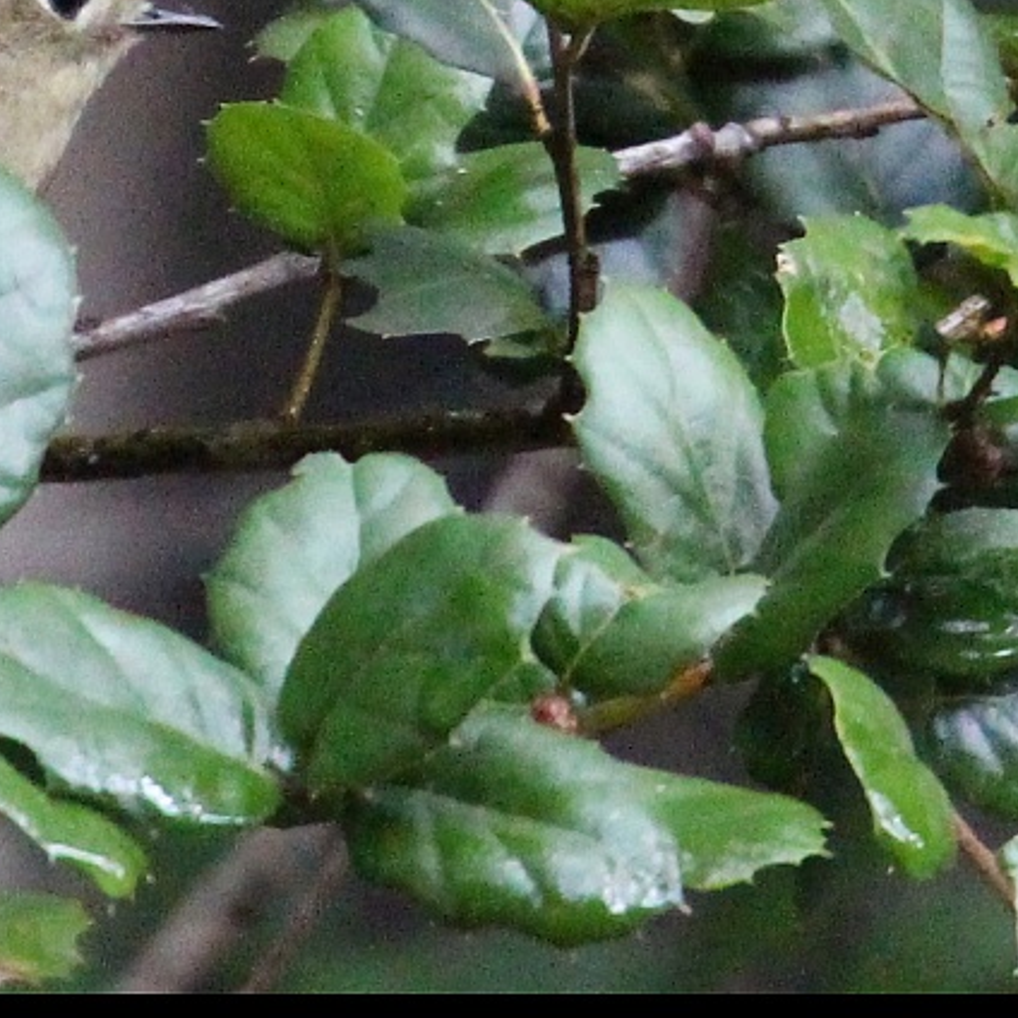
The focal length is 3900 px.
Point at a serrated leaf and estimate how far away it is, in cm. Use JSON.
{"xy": [563, 836], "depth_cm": 42.0}
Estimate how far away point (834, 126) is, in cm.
56.7
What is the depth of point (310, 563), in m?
0.454
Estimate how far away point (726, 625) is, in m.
0.442
